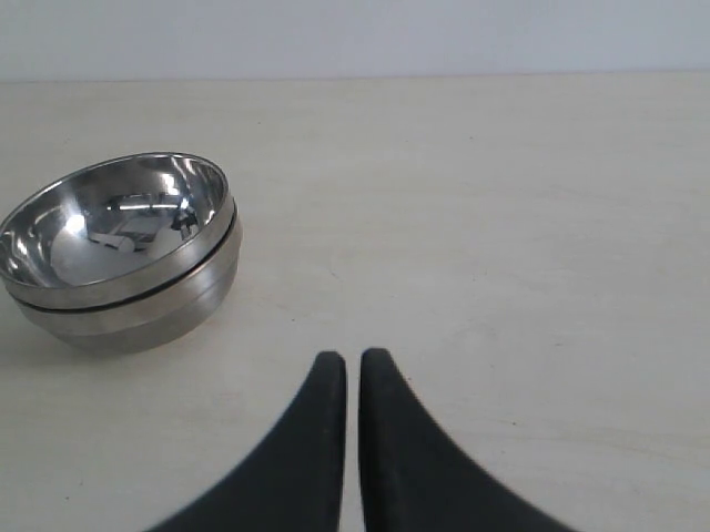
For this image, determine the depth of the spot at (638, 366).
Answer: 30.9 centimeters
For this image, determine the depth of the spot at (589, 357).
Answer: 31.6 centimeters
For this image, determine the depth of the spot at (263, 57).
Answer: 66.3 centimeters
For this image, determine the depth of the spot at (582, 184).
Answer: 45.1 centimeters
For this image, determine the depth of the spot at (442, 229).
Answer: 42.0 centimeters
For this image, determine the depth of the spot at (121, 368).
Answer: 34.1 centimeters
